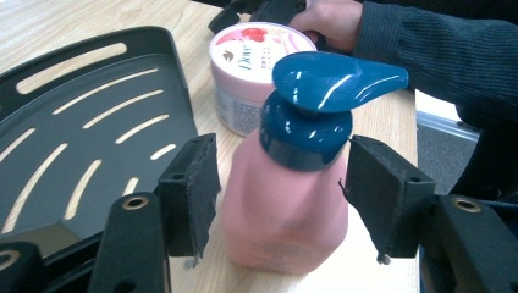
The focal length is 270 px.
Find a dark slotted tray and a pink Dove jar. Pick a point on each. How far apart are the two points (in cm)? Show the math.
Dark slotted tray: at (67, 164), depth ≈ 23.0 cm
Pink Dove jar: at (251, 45), depth ≈ 23.8 cm
Gap in the image plane ≈ 19.2 cm
Depth gap = 23.8 - 23.0 = 0.8 cm
Distance = √(gap in the image plane² + depth gap²) = √(19.2² + 0.8²) = 19.2 cm
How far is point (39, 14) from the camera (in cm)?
38.1
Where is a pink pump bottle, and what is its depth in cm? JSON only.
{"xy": [285, 204], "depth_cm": 12.2}
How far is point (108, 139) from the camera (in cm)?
24.8
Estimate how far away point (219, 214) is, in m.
0.21
